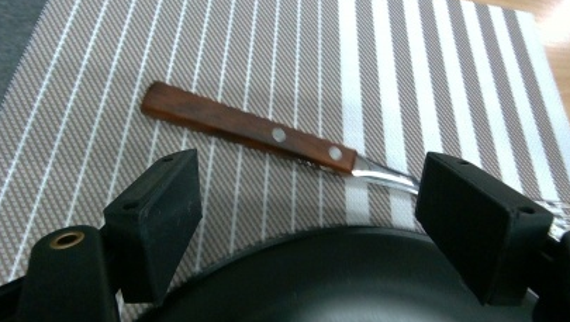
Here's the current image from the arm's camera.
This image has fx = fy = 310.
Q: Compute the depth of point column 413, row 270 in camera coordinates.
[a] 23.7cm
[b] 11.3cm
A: b
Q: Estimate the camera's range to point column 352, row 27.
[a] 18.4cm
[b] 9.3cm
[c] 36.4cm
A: a
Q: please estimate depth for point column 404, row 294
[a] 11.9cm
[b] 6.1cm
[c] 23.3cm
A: a
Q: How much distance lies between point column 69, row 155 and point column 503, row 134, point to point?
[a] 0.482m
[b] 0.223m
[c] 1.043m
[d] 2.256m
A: b
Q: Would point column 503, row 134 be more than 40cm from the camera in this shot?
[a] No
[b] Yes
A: a
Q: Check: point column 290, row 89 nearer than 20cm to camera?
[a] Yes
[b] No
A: a
